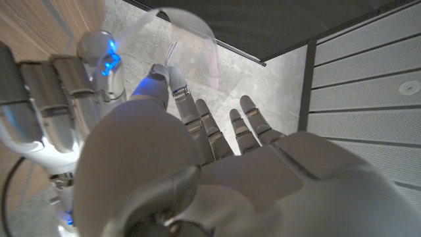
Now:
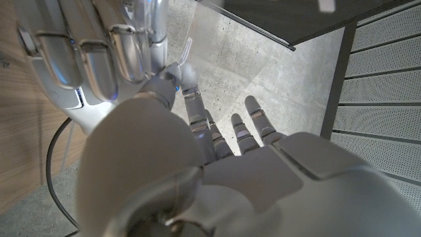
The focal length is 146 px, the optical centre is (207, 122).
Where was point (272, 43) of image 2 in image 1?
[245, 60]
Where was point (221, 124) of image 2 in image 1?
hidden
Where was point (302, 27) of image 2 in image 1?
[268, 46]
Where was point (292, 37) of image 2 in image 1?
[263, 54]
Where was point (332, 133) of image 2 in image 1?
hidden
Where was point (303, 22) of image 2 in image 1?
[269, 41]
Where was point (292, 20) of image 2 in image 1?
[259, 39]
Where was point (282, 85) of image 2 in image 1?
[258, 97]
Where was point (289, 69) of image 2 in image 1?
[263, 82]
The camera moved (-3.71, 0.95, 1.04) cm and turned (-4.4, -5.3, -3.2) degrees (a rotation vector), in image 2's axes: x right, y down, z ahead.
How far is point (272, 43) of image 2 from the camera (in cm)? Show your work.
Match in image 1: (245, 60)
Lens distortion: small, but non-square pixels can throw off triangulation
Depth ≈ 91.5 cm
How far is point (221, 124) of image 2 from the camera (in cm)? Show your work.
Match in image 1: hidden, so can't triangulate
Depth ≈ 91.6 cm
